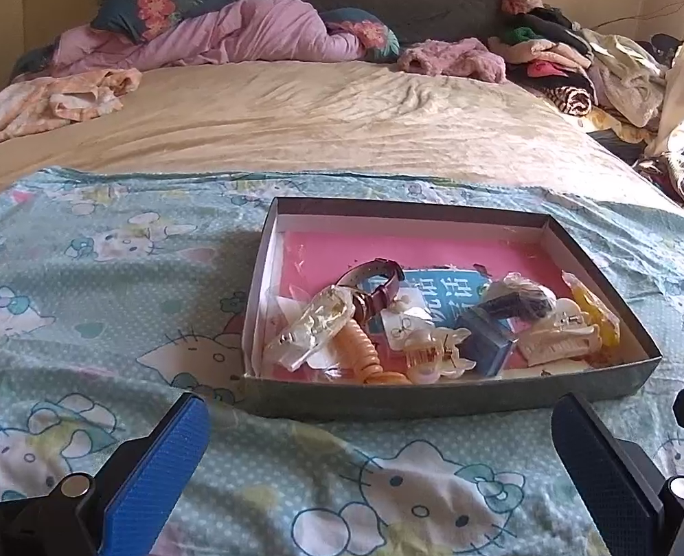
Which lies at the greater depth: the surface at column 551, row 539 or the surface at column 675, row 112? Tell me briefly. The surface at column 675, row 112.
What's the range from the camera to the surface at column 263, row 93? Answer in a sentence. The depth is 95.1 centimetres.
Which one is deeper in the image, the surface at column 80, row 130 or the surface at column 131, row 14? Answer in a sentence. It's the surface at column 131, row 14.
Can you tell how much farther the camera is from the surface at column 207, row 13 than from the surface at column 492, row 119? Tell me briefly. Roughly 30.2 centimetres farther from the camera.
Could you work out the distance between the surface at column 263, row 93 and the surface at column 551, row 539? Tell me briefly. Around 102.0 centimetres, point to point.
